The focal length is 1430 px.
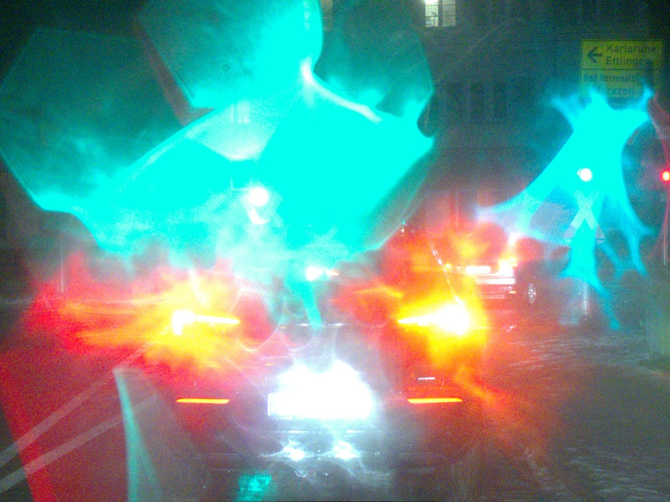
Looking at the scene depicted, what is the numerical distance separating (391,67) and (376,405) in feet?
136

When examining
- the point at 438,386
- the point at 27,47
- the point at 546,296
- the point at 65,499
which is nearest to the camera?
the point at 438,386

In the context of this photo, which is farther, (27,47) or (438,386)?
(27,47)

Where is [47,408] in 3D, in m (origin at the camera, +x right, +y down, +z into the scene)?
(-2.57, 1.40, 12.85)

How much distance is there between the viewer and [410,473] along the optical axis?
23.6 feet

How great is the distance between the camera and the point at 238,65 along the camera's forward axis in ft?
161

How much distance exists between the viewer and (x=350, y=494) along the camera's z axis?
7.20 meters

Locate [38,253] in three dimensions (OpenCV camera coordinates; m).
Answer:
(-9.85, 0.09, 47.67)

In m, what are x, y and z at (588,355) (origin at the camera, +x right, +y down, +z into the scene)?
(3.03, 1.24, 17.13)

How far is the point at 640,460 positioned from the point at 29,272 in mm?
40321

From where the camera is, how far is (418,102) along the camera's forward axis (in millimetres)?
47856

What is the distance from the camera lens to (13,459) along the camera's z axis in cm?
987

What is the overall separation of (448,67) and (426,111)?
5.41 feet

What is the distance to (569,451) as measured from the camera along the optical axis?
9.71 metres

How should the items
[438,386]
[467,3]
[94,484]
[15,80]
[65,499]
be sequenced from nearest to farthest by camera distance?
[438,386]
[65,499]
[94,484]
[467,3]
[15,80]

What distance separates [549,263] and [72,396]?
1319 centimetres

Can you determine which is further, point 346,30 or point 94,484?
point 346,30

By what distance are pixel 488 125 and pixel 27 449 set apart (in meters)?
38.2

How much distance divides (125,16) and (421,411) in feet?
229

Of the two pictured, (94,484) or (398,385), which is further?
(94,484)

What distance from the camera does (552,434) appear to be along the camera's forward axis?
10.4 m

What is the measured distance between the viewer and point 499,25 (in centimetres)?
4754

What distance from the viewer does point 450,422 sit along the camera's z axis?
7.29m
